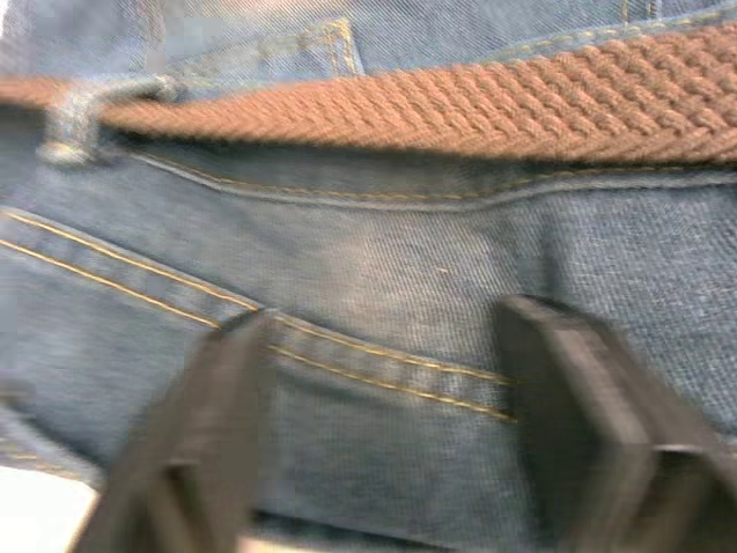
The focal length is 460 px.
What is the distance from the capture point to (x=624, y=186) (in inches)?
3.53

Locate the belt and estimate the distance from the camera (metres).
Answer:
(486, 110), 0.101 metres

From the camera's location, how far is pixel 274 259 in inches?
4.68

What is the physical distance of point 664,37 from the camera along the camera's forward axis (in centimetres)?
9.2

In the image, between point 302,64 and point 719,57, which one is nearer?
point 719,57

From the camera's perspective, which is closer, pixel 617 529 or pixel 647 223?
pixel 617 529

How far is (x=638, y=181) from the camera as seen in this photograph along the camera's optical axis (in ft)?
0.29

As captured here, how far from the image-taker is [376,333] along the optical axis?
0.10 m

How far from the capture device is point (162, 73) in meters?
0.17

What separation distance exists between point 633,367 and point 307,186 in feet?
0.29

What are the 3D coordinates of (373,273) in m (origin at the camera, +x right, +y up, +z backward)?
(0.001, 0.001, -0.110)

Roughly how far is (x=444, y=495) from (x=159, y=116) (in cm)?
12.0

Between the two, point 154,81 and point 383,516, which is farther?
point 154,81

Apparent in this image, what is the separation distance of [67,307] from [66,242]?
0.02m

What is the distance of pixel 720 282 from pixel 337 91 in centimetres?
9.4

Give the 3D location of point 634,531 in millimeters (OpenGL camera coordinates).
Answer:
(37, -35, -62)

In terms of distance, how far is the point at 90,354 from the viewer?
11.3cm

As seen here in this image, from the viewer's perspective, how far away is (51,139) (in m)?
0.14
